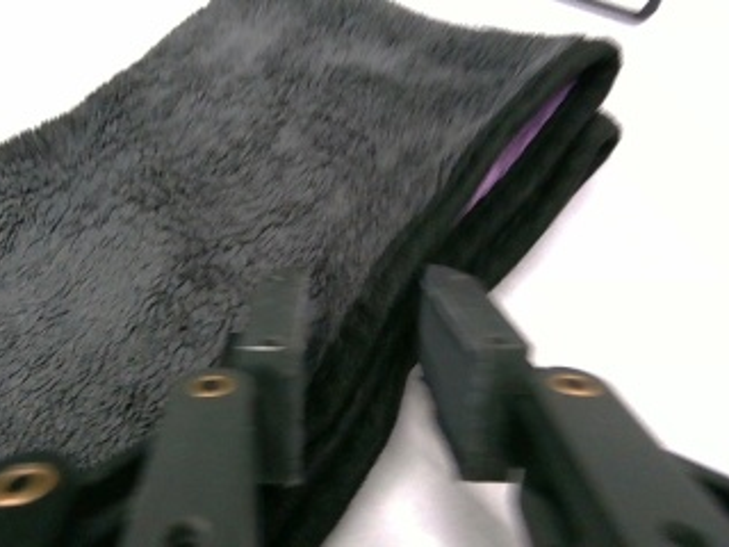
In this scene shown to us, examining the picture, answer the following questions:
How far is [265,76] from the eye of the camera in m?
0.154

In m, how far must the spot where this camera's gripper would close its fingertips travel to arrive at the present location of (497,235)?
0.040

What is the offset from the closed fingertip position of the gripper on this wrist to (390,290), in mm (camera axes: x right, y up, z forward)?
(7, 3, -7)

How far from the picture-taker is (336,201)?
12.5 cm

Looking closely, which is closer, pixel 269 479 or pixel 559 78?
pixel 269 479

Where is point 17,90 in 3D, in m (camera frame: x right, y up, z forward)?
(-0.153, 0.081, 0.204)

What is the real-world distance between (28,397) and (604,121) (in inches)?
6.30

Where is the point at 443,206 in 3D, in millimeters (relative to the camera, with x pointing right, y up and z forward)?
(17, 15, 113)

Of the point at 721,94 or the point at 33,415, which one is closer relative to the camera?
the point at 33,415

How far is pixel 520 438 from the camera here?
6.9 centimetres

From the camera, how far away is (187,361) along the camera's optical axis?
0.292 feet

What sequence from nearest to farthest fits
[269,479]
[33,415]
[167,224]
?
[269,479] → [33,415] → [167,224]

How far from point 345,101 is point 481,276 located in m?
0.064

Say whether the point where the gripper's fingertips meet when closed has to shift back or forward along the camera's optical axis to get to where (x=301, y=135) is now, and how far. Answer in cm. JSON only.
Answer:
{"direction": "forward", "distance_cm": 2.7}

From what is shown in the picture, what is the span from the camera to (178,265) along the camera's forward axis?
0.118m

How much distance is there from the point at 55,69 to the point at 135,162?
0.118 m

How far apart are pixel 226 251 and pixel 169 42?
0.319 feet

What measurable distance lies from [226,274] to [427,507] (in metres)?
0.068

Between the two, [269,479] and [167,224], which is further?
[167,224]

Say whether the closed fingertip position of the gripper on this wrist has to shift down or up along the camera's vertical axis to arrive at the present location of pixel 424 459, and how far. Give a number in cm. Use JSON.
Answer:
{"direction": "down", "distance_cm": 3.5}

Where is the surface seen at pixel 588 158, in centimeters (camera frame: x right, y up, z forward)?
(5.8, 3.0, 13.4)

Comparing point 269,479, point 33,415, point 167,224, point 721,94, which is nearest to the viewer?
point 269,479

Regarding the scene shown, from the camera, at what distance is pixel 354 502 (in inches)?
4.24

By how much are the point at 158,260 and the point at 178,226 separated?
1.1cm

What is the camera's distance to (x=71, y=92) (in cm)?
19.8

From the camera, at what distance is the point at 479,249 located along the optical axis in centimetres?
12.3

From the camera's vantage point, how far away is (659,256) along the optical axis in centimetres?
13.3
